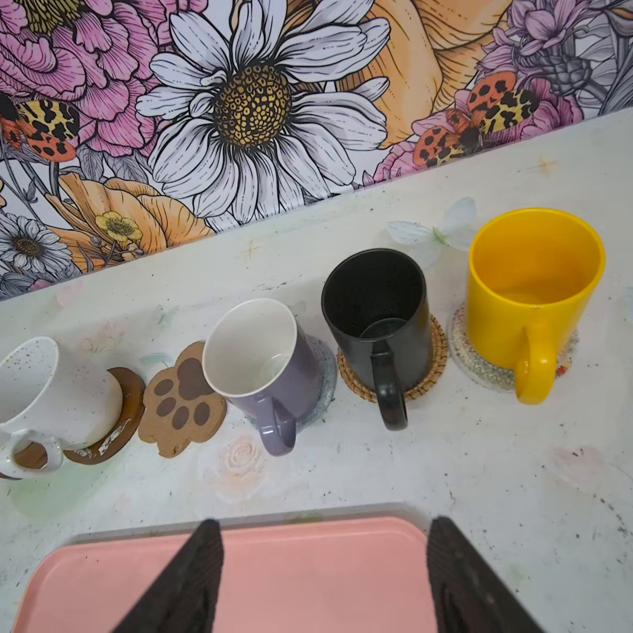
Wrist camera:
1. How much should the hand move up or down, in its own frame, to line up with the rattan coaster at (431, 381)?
down 3.7 in
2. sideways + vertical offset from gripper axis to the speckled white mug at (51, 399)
left 9.8 in, down 4.3 in
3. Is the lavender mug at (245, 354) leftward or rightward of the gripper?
left
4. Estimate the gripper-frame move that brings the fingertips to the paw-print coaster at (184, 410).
left 5.9 in, down 6.2 in, forward 10.0 in
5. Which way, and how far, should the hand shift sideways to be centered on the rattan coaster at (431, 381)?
right 4.0 in
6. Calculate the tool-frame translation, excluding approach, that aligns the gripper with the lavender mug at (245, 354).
left 2.9 in, down 3.3 in
